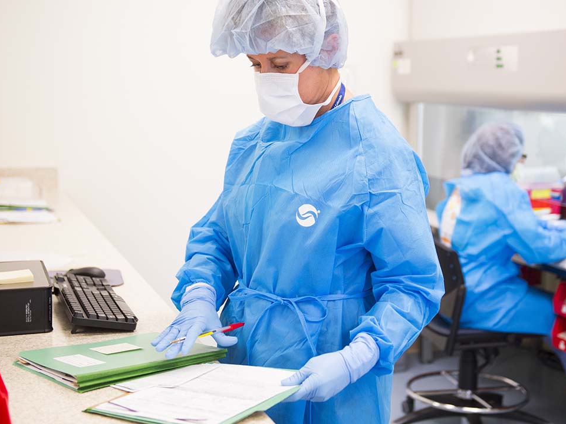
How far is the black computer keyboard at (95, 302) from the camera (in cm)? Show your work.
Edge pixels: (53, 277), (135, 328)
True size ~ 20.3 cm
Size in pixels = sqrt((135 - 53)**2 + (328 - 277)**2) = 97 px
Focal length ~ 720 px
Distance from the camera = focal length * true size / size in pixels = 720 * 20.3 / 97 = 150.7 cm
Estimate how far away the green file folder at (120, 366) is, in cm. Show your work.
Edge pixels: (39, 375), (222, 348)
True size ~ 30.7 cm
Size in pixels = sqrt((222 - 39)**2 + (375 - 348)**2) = 185 px
Distance from the camera = focal length * true size / size in pixels = 720 * 30.7 / 185 = 119.5 cm
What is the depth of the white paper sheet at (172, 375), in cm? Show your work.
Edge pixels: (116, 389), (219, 364)
True size ~ 16.8 cm
Size in pixels = sqrt((219 - 116)**2 + (389 - 364)**2) = 106 px
Distance from the camera = focal length * true size / size in pixels = 720 * 16.8 / 106 = 114.1 cm
